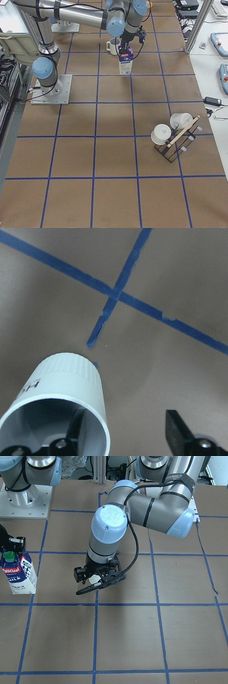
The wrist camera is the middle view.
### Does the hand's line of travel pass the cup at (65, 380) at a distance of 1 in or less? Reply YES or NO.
NO

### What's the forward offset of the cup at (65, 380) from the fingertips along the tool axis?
0.7 in

